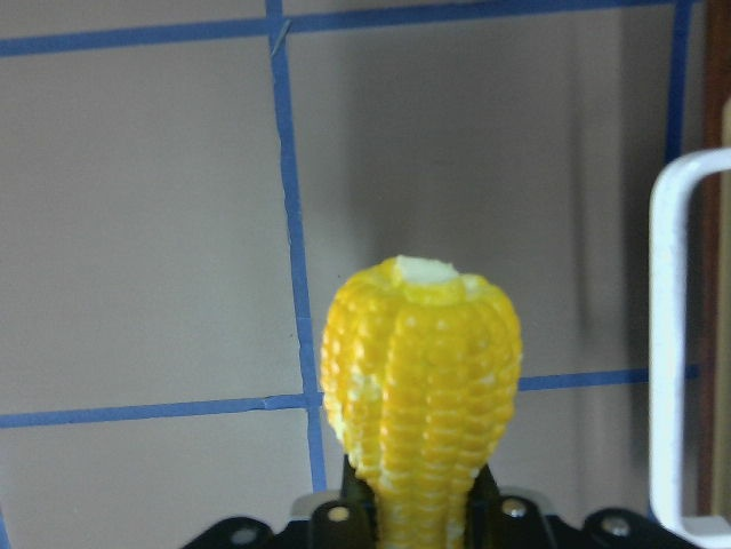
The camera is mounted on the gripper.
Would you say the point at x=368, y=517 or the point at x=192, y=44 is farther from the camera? the point at x=192, y=44
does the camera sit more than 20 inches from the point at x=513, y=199 no
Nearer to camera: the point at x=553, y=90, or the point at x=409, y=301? the point at x=409, y=301
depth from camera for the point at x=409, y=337 4.8 inches
